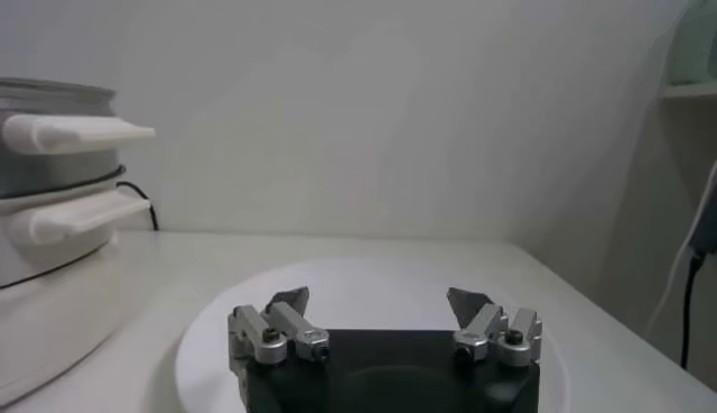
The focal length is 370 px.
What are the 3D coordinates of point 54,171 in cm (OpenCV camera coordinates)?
(-21.4, -2.6, 25.2)

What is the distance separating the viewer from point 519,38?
1.903 ft

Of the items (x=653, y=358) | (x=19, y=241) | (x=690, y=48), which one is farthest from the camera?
(x=690, y=48)

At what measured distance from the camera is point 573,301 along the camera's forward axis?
461 mm

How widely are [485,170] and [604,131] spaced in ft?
0.702

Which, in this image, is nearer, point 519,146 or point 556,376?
point 556,376

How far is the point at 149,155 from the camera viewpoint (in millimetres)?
601

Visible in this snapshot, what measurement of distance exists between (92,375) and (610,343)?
18.70 inches

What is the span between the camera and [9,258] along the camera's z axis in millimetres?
237

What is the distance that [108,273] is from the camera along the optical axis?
32.0 centimetres

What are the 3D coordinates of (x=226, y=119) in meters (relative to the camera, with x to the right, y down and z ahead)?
(-0.220, -0.143, 0.592)

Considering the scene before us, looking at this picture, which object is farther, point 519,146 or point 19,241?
point 519,146

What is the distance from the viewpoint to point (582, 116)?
2.028 ft

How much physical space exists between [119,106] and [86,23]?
0.412 feet

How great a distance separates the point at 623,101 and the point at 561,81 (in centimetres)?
11.7

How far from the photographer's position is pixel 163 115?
0.588m

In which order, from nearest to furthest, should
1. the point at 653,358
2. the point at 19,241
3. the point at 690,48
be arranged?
the point at 19,241, the point at 653,358, the point at 690,48

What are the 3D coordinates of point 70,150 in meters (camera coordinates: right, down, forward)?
(-0.190, -0.037, 0.236)

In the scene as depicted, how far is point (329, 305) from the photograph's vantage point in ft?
1.342

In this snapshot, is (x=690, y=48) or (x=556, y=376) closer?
(x=556, y=376)

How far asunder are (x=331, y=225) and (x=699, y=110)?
66.1cm

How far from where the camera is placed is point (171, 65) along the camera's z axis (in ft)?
1.878

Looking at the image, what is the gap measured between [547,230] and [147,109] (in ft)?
2.357
